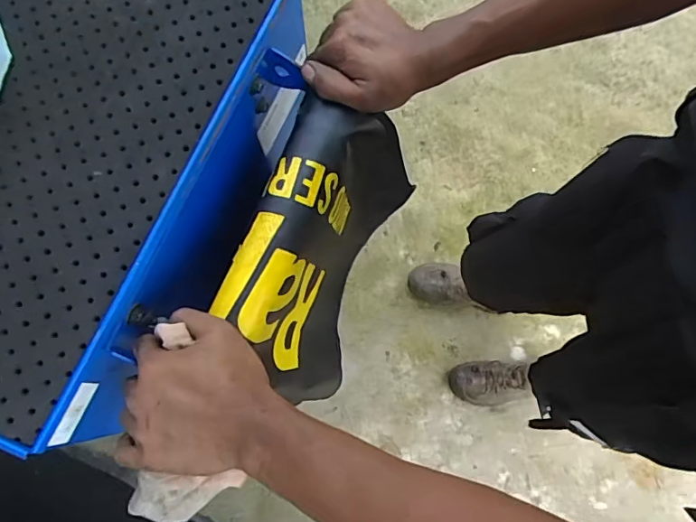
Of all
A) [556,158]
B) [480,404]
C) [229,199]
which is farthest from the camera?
[556,158]

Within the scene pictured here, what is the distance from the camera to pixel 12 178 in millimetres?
394

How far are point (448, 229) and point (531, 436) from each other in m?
0.584

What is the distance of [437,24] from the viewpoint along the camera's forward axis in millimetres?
468

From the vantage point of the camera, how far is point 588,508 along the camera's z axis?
4.124 ft

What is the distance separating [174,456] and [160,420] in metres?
0.030

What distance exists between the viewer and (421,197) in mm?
1450

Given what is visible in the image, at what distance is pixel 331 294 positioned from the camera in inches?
28.79

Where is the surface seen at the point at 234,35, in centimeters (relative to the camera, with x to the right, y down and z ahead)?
(-9.9, -19.7, 44.2)

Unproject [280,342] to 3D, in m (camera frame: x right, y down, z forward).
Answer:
(-0.070, 0.085, 0.524)

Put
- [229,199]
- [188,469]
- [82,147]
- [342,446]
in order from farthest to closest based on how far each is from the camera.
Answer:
[229,199]
[82,147]
[188,469]
[342,446]

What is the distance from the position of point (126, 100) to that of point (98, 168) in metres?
0.063

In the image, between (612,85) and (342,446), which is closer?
(342,446)

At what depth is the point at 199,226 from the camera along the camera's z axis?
55.4cm

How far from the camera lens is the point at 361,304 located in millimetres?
1351

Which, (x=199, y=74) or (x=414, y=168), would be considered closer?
(x=199, y=74)

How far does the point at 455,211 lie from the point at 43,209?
1.184 metres

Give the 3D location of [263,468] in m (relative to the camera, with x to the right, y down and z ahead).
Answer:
(-0.058, 0.141, 0.345)

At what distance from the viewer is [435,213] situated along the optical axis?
1.439 meters

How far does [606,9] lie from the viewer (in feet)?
1.289

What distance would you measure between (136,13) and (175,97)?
0.088 metres

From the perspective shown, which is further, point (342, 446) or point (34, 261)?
point (34, 261)

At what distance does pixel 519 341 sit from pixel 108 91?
1.179 m
